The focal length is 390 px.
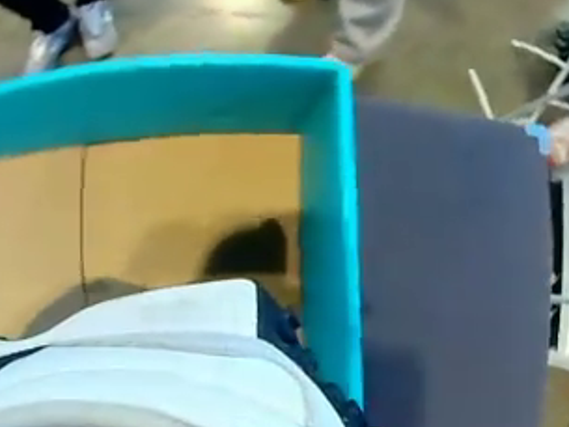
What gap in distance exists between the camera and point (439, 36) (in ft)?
4.436

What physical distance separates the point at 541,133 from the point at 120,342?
1.734 ft

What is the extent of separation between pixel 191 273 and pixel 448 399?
0.305 meters

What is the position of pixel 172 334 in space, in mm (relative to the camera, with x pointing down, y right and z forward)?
(33, -33, 105)

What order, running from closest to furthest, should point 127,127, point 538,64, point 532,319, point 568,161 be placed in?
point 127,127 < point 532,319 < point 568,161 < point 538,64

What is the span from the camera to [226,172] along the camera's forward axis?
0.362 metres

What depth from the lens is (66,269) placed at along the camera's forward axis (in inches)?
13.04

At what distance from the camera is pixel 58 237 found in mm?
333

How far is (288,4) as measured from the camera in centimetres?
126.7

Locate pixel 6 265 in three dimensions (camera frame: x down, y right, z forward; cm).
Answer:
(3.5, -28.2, 32.2)

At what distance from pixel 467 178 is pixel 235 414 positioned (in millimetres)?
407

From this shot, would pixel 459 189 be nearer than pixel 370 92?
Yes

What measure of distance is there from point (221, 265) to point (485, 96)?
1390mm

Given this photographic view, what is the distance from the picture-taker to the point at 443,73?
1.328m

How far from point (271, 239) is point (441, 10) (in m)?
1.482

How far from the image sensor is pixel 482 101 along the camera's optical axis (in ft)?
4.364

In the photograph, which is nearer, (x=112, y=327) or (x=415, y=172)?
(x=112, y=327)

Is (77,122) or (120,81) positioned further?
(77,122)

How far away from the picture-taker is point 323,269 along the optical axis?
28.3 centimetres

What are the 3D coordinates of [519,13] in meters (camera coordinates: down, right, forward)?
(-1.020, 1.039, 1.459)

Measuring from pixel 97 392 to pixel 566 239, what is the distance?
5.207ft

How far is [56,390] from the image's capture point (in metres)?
0.074

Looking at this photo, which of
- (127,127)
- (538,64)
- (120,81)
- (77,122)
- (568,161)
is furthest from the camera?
(538,64)
